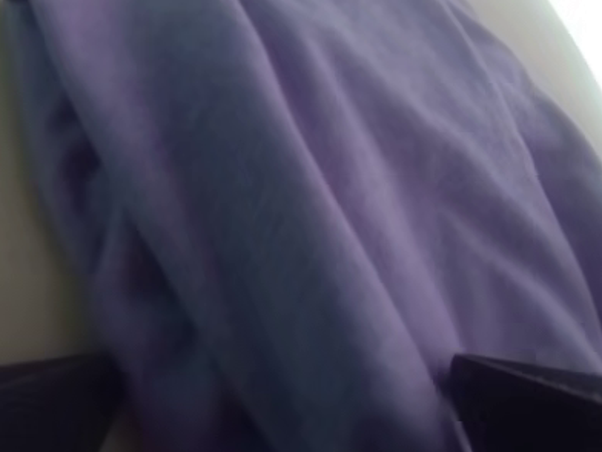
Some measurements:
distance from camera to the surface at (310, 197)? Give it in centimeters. 9.6
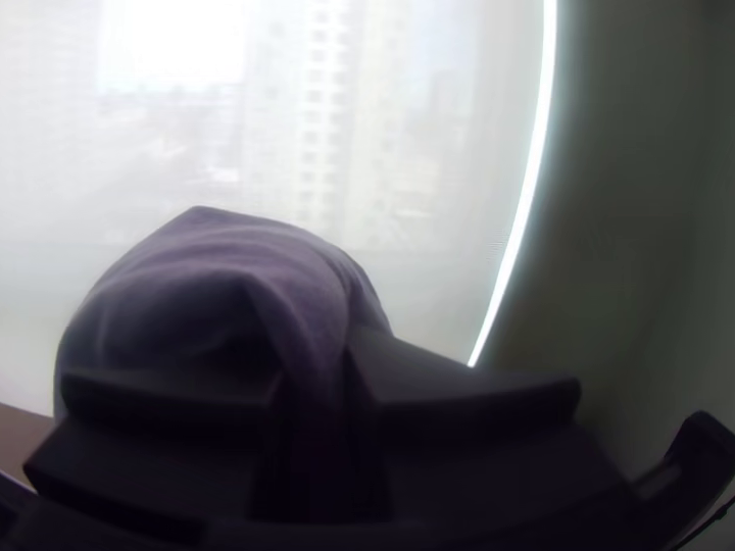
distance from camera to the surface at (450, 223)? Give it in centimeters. 56.6
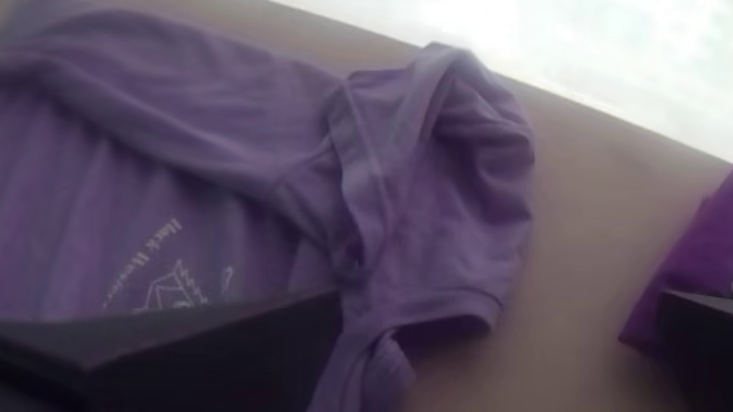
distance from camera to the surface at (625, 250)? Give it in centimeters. 28.1
